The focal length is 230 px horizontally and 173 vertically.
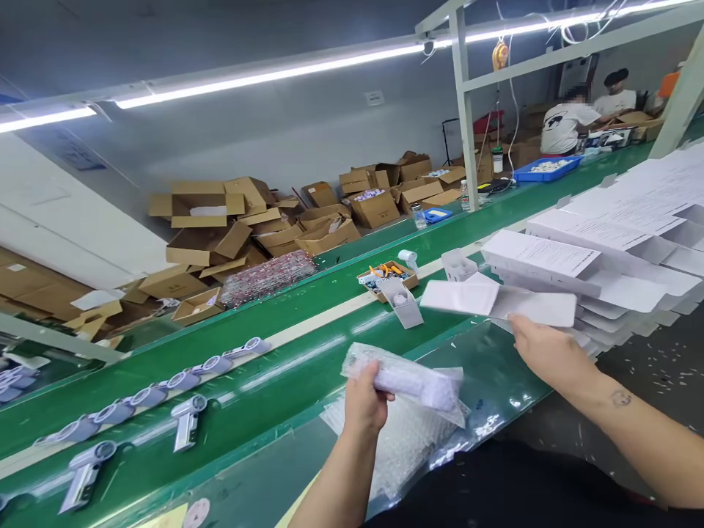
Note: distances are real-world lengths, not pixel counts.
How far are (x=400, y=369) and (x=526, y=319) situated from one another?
8.79 inches

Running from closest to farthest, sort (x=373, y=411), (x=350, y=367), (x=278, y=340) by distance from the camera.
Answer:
(x=373, y=411) → (x=350, y=367) → (x=278, y=340)

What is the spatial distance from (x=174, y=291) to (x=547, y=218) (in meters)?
4.17

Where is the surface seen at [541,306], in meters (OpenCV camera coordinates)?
(0.307, 0.093, 0.327)

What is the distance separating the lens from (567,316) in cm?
29.1

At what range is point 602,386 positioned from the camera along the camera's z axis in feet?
0.69

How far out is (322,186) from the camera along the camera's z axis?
4.14 m

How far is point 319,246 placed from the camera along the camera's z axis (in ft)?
7.83

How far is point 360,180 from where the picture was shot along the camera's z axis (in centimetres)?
363.8

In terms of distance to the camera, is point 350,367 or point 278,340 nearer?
point 350,367

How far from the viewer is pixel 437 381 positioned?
0.34 m

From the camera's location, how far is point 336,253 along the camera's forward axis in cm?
142.0

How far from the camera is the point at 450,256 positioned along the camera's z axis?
72.3 centimetres

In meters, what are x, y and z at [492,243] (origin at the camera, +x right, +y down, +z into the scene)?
(0.270, -0.052, 0.403)

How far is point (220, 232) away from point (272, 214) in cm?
68.4

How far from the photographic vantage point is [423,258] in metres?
1.52

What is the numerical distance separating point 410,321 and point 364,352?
0.36 m

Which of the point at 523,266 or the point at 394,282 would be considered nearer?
the point at 523,266

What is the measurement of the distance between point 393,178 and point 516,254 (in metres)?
4.34

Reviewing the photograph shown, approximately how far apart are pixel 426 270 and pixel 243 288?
0.90m

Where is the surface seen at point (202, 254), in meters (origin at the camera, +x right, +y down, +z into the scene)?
(-1.604, -0.141, 2.884)

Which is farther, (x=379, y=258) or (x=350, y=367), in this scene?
(x=379, y=258)

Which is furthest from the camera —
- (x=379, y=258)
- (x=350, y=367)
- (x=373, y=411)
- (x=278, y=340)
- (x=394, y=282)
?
(x=379, y=258)
